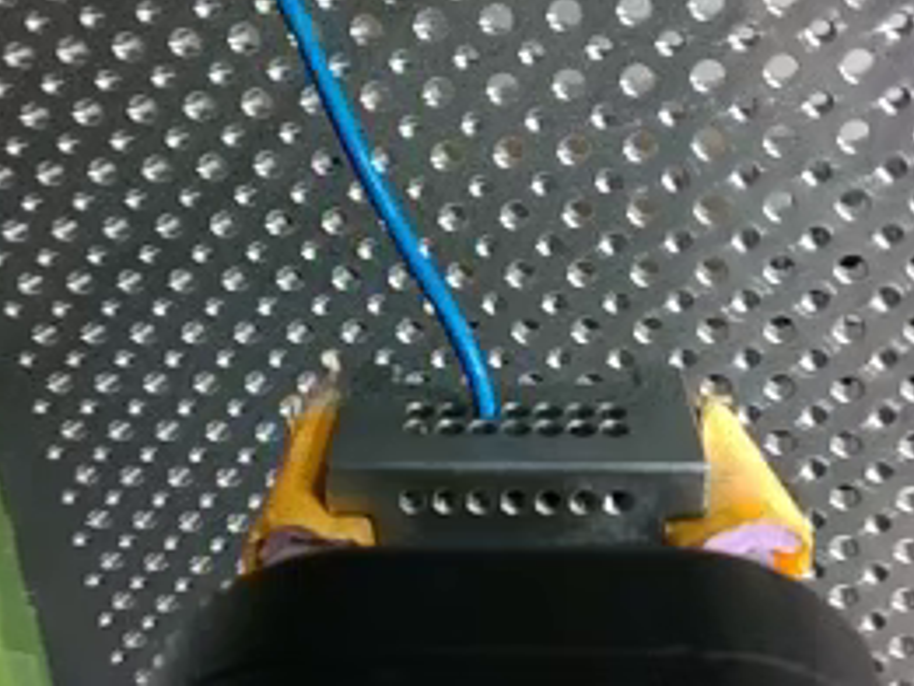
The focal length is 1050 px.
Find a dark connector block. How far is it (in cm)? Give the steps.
Location: (516, 442)
Edges: (327, 454), (702, 459)
Apparent size = √((702 − 327)² + (459 − 454)²) = 375 px
True size ≈ 4.1 cm
Distance = focal length × true size / apparent size = 1050 × 4.1 / 375 = 11.5 cm
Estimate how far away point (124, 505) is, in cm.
41.3
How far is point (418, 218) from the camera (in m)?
0.337
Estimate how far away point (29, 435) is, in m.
0.409
